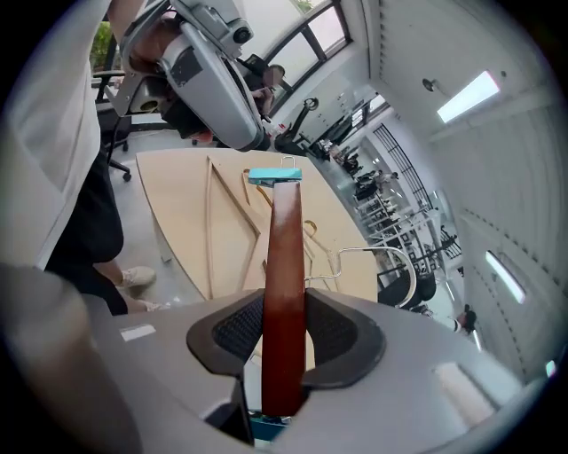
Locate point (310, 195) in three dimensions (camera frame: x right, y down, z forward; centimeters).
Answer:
(11.9, -13.6, 63.3)

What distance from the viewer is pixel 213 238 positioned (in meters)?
0.23

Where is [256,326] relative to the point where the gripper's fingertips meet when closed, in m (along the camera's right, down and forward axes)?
(-0.015, 0.026, -0.019)

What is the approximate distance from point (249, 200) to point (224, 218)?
87 millimetres

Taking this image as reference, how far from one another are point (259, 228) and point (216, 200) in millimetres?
115

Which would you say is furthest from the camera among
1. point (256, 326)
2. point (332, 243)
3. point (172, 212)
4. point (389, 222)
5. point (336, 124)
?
point (389, 222)

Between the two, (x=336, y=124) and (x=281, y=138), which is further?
(x=336, y=124)

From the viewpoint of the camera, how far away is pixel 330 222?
2.136ft

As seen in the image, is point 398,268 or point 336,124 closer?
point 398,268

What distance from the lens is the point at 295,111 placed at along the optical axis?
2.06m

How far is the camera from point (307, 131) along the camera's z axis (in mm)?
2412

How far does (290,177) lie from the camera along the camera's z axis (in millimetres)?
140

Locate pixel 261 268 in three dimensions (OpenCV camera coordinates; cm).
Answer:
(-4.7, 8.6, 25.0)

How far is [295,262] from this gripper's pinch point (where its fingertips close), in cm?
2.6

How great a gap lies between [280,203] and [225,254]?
0.559 feet

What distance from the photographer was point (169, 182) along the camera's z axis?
21.8 centimetres

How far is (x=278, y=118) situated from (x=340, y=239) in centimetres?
267.4

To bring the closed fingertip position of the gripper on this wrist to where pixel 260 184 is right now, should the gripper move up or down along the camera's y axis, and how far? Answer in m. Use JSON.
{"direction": "up", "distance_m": 0.096}

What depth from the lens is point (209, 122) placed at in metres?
0.07

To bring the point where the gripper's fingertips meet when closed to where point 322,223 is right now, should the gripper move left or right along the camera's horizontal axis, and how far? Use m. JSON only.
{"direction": "right", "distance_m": 0.171}

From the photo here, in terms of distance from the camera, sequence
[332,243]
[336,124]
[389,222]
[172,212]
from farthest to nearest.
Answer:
[389,222]
[336,124]
[332,243]
[172,212]

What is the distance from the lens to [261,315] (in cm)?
9.3

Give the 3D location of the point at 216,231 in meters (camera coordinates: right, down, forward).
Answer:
(-0.134, 0.016, 0.246)

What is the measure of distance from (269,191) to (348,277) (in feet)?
1.54

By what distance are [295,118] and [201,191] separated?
2794mm

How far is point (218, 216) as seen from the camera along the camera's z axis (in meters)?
0.26

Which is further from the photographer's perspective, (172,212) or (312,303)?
(172,212)
